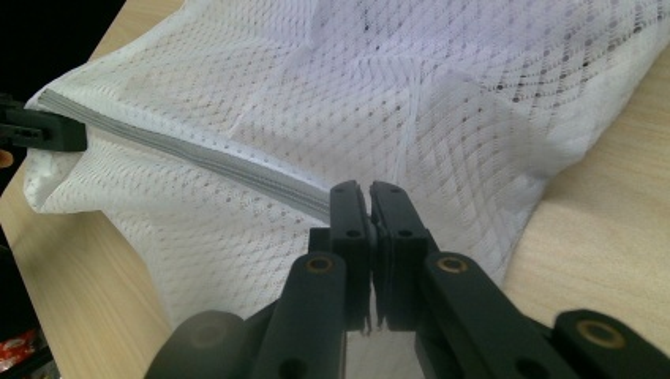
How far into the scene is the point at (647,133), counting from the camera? 4.9 in.
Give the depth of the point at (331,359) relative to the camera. 1.9 in.
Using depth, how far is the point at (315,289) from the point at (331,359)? 0.6 in.
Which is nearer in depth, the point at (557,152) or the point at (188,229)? The point at (557,152).
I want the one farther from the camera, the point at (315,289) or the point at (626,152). The point at (626,152).
